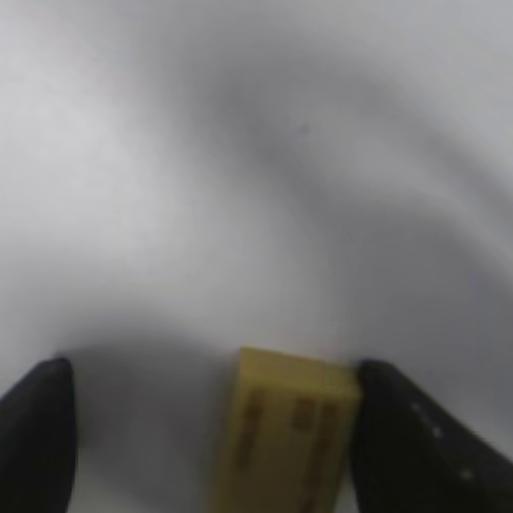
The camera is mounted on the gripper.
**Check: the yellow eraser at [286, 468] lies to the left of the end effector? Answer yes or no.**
No

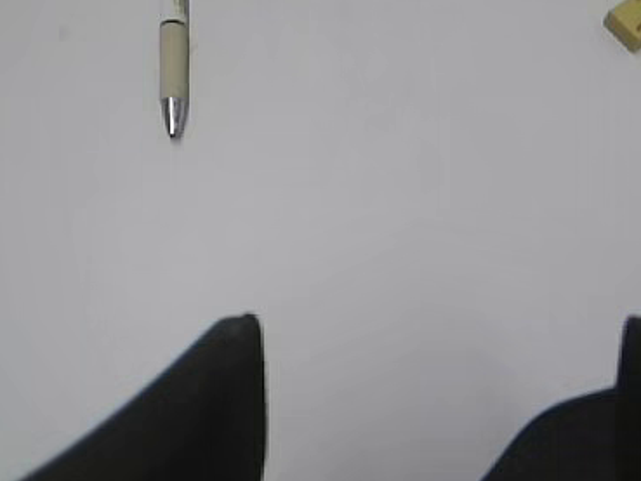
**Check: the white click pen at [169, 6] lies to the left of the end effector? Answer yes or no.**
Yes

